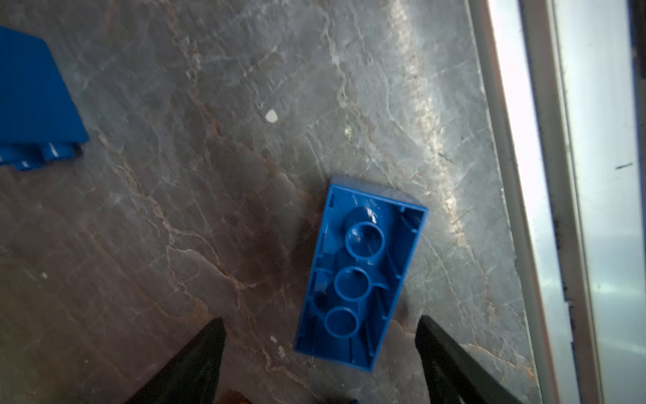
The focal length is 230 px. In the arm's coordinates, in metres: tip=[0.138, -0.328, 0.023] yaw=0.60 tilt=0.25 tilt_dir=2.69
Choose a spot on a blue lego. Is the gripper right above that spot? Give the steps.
Blue lego: at (344, 334)
Spot straight below the gripper: (318, 331)
Error right in the picture ≈ 0.011 m
Error up in the picture ≈ 0.005 m
Picture right, in the arm's axes = (cos(yaw), sin(yaw)) = (cos(0.60), sin(0.60)) = (0.825, 0.565)
Picture up, in the arm's axes = (-sin(yaw), cos(yaw)) = (-0.565, 0.825)
Move = error right × picture right + error up × picture up = 0.011 × (0.825, 0.565) + 0.005 × (-0.565, 0.825) = (0.006, 0.010) m
Goal = tip + move = (0.138, -0.328) + (0.006, 0.010) = (0.144, -0.318) m
Length of the move = √(0.006² + 0.010²) = 0.012 m
Lined up (within 0.02 m)? 0.012 < 0.02, so yes
